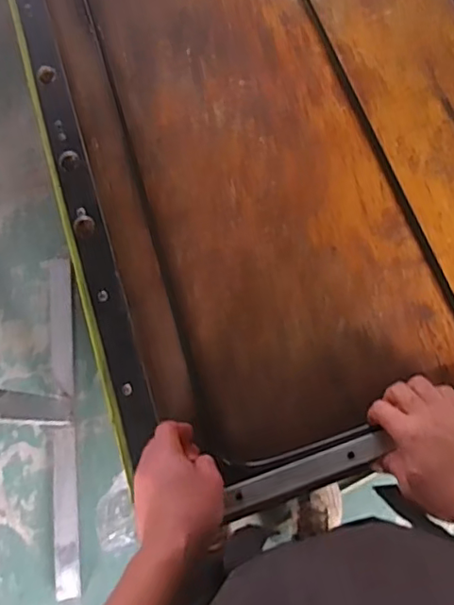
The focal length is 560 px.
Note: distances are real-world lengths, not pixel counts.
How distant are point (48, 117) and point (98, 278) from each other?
10.28 inches

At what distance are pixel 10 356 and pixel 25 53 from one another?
0.88 meters

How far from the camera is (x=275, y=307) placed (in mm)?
712

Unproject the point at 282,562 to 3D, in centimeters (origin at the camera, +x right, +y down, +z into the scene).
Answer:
(3.7, 16.8, 38.9)

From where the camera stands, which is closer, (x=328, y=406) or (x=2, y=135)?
(x=328, y=406)

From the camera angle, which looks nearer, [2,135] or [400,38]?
[400,38]

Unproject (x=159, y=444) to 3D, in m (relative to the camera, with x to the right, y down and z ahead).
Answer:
(-0.067, 0.142, 0.599)

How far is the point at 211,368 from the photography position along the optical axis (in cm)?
69.6

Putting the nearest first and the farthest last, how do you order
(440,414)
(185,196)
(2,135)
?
(440,414), (185,196), (2,135)

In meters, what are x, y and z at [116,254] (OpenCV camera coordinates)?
(-0.142, -0.064, 0.733)

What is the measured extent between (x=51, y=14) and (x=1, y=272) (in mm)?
871

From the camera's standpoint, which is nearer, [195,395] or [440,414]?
[440,414]

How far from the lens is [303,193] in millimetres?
747

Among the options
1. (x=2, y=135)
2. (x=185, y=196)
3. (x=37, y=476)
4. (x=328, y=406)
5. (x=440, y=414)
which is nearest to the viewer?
(x=440, y=414)

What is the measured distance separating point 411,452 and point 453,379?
14.9cm

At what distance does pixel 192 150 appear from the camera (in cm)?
77.5

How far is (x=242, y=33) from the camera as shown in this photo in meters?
0.82

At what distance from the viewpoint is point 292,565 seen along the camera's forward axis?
38.5 cm

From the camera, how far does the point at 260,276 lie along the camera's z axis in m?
0.72

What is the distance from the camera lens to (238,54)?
2.664 ft

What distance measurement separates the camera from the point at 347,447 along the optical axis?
0.65 meters

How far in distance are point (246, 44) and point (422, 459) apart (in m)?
0.62

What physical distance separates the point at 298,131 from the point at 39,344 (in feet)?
3.27
